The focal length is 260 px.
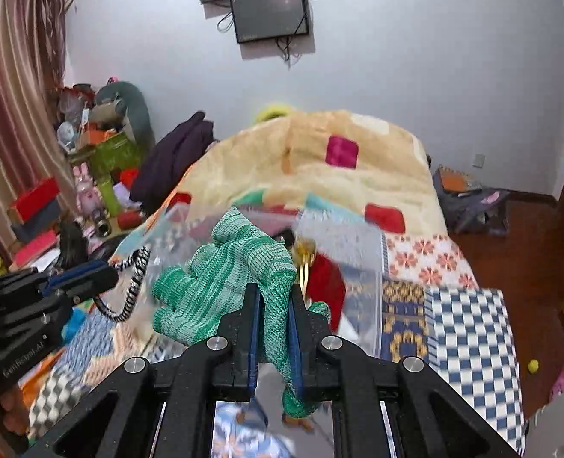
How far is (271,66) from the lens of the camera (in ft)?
4.244

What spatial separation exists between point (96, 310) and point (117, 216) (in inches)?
33.34

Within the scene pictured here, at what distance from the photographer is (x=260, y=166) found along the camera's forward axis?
0.709m

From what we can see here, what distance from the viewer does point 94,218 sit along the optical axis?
0.927 metres

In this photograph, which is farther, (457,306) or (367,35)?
(367,35)

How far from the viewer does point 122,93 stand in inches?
54.71

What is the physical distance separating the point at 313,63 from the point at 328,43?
149 mm

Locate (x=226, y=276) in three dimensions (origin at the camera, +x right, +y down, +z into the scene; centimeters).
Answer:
(-2.8, 2.4, 12.9)

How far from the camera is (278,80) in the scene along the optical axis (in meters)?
1.337

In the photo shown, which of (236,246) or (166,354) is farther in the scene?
(166,354)

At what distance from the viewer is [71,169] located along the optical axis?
4.556ft

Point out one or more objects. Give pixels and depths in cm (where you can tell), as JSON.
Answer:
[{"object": "hair tie", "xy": [134, 287]}, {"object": "green knitted glove", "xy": [230, 274], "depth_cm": 13.0}, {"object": "patterned patchwork sheet", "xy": [465, 330], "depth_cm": 23.3}]

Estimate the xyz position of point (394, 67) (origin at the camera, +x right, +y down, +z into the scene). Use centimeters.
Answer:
(61.9, -86.9, 114.7)

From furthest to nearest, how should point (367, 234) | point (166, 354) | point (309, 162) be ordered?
point (309, 162) > point (367, 234) > point (166, 354)

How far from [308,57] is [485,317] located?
1433 millimetres

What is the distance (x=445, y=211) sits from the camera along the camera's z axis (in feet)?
3.947

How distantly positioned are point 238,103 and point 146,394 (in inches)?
64.52

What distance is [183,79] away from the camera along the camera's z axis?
140.7cm
